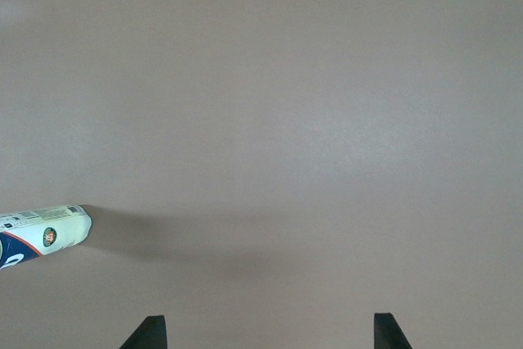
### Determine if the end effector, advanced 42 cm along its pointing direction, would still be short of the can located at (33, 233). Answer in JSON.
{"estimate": false}

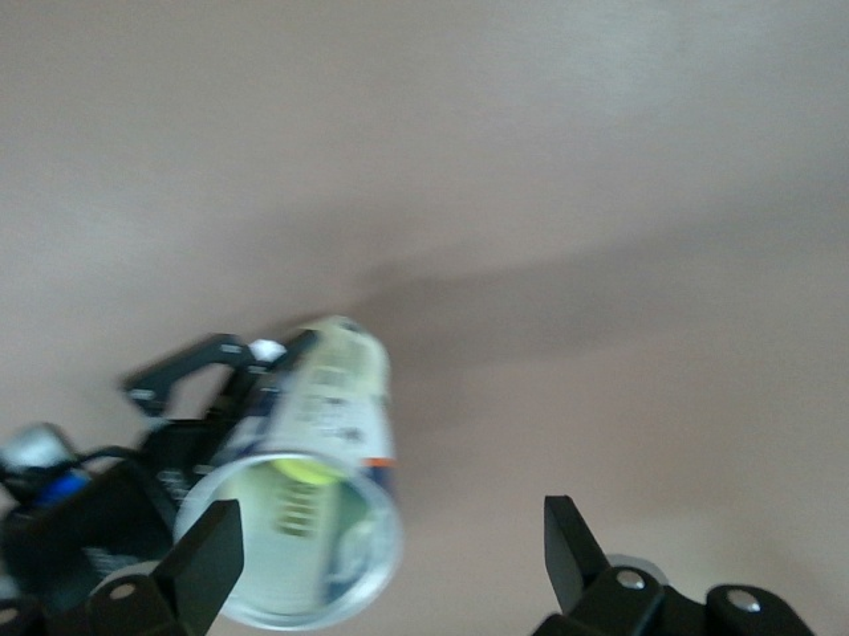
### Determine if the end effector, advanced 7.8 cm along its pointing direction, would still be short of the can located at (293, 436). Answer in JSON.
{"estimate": false}

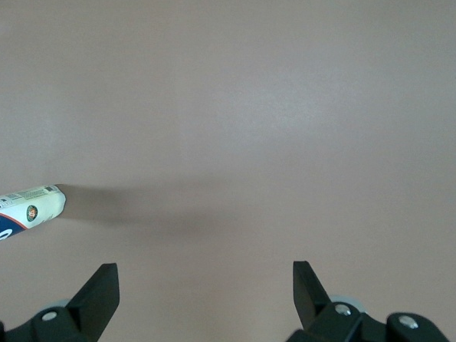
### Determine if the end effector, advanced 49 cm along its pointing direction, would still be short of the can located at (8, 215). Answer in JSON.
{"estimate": false}

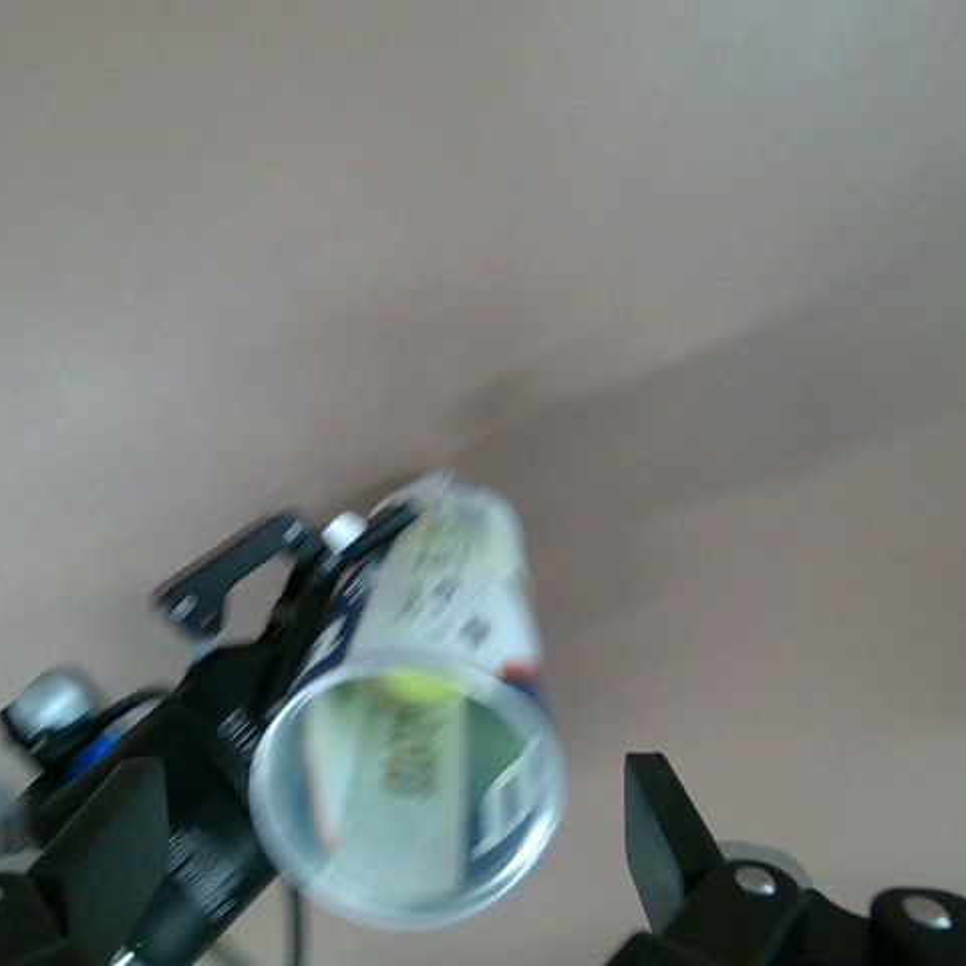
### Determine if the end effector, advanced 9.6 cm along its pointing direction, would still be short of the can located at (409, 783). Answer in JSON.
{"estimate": false}

